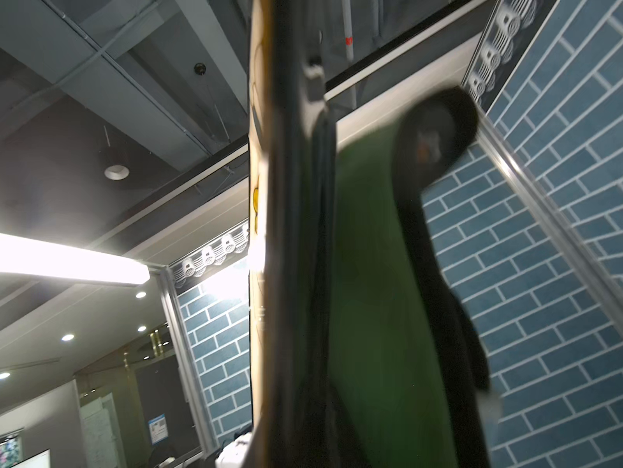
The nearer to the camera, of point column 586, row 121 and point column 13, row 40, is point column 586, row 121.
The distance from the camera to point column 21, row 122 is 1536 mm.
From the look of it, point column 543, row 333 is 615 mm from the camera.
Point column 486, row 64 has a depth from the camera of 625 mm.
Between point column 604, row 380 and point column 169, row 275, the one that comes first in depth is point column 604, row 380.
The real-world distance between point column 486, row 64 and point column 586, row 121 is approximately 229 mm.
The actual distance between point column 13, row 40 and point column 169, row 275 is close to 1460 mm.
